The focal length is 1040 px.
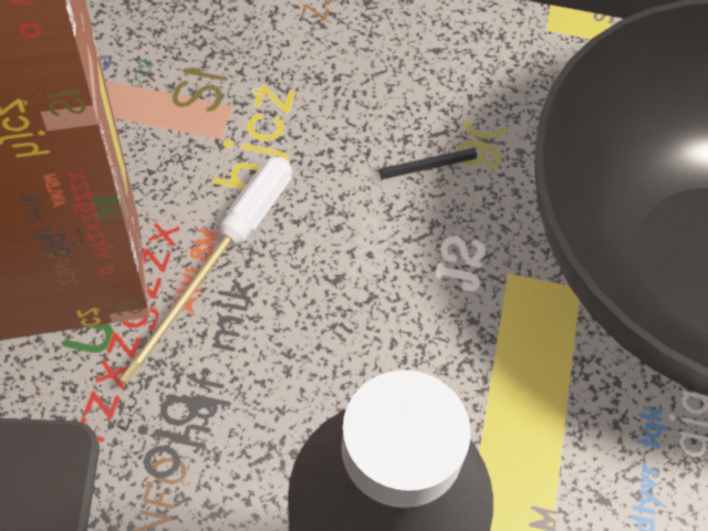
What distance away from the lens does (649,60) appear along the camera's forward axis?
47.2cm

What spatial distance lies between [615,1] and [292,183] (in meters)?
0.541

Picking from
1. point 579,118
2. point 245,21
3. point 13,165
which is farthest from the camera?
point 245,21

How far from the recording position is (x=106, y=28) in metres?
0.526

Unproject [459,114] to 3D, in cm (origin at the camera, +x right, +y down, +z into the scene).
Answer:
(5.1, -7.4, 50.7)

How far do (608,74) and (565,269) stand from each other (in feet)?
0.375

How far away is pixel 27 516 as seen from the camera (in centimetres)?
39.0

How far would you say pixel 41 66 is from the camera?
303 mm

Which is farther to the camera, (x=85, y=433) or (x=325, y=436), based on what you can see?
(x=85, y=433)

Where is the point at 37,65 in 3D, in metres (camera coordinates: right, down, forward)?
(-0.092, -0.058, 0.302)

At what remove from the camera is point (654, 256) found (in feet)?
1.528

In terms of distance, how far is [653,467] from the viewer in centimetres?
41.9

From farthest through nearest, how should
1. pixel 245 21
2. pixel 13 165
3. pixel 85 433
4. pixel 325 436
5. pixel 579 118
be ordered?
pixel 245 21 > pixel 579 118 > pixel 85 433 > pixel 13 165 > pixel 325 436

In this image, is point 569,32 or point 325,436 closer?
point 325,436

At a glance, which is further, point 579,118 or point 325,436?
point 579,118

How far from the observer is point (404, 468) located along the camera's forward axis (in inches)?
9.49

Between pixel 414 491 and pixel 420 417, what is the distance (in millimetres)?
18

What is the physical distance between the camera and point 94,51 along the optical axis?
0.360 metres

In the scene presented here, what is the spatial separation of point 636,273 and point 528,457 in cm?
10.0

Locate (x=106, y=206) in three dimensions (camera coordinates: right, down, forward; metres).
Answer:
(-0.087, -0.021, 0.368)

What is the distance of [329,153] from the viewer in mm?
492

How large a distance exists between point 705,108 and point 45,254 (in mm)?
304

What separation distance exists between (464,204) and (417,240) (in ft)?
0.099
